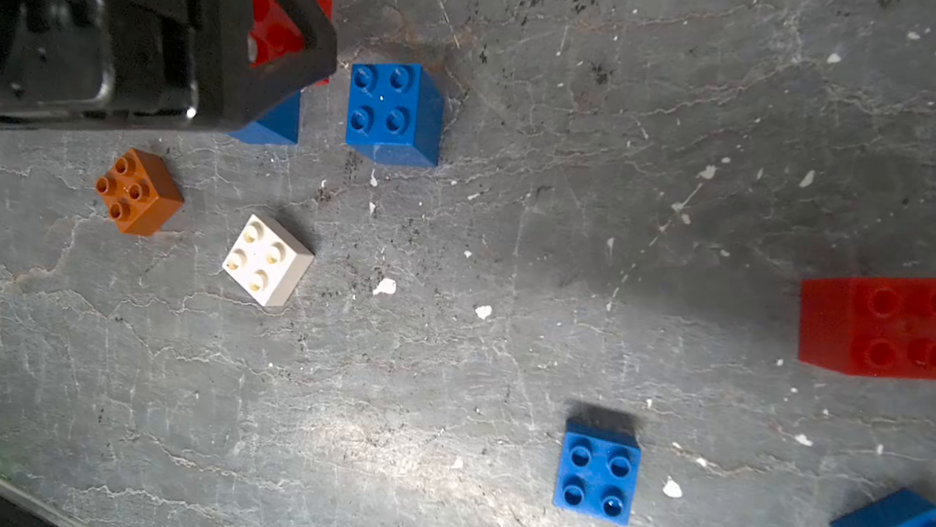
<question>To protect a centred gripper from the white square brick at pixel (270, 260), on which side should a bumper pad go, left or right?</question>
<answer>left</answer>
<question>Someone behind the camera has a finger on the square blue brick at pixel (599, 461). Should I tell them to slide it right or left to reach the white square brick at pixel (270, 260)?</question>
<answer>left</answer>
